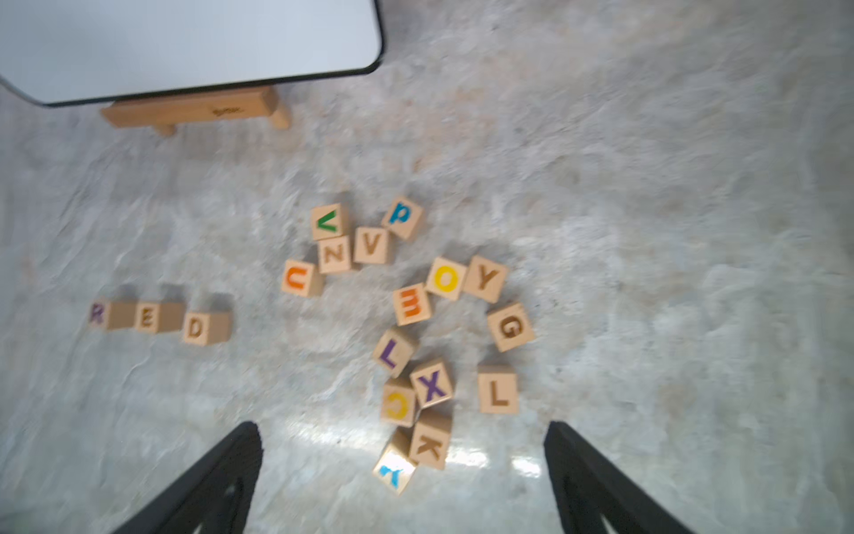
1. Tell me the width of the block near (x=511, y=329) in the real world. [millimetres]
31 mm
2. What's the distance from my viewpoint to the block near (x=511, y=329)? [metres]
0.245 m
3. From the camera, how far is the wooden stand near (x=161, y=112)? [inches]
12.0 in
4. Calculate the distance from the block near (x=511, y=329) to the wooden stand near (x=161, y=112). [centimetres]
39.3 cm
